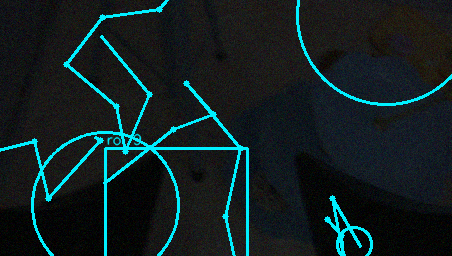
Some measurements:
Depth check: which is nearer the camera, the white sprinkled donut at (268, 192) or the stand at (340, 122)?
The stand
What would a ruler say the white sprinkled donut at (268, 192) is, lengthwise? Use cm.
6.3 centimeters
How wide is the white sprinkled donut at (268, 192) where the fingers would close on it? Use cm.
3.1 centimeters
